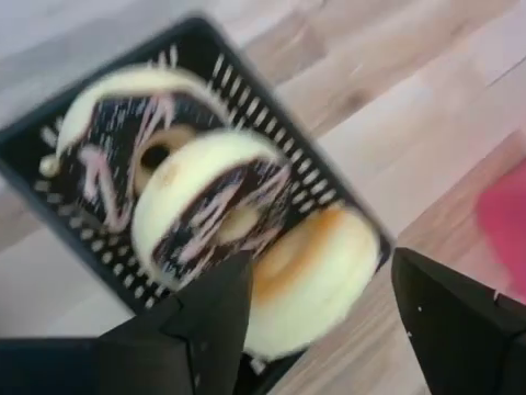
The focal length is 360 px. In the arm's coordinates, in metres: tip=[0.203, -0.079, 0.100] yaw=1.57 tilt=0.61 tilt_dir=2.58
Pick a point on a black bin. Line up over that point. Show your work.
Black bin: pixel (10, 145)
Going straight down, the gripper lands at: (279, 261)
Offset right in the picture ≈ -0.106 m
Offset up in the picture ≈ 0.046 m
Picture right, in the arm's axes = (cos(yaw), sin(yaw)) = (cos(1.57), sin(1.57)) = (0.001, 1.000)
Picture up, in the arm's axes = (-sin(yaw), cos(yaw)) = (-1.000, 0.001)
Move = offset right × picture right + offset up × picture up = -0.106 × (0.001, 1.000) + 0.046 × (-1.000, 0.001) = (-0.046, -0.106) m
Target = tip + move = (0.203, -0.079) + (-0.046, -0.106) = (0.157, -0.185) m
Distance to move = √((-0.046)² + (-0.106)²) = 0.116 m
Lined up before the move (within 0.02 m)? 0.116 ≥ 0.02, so no
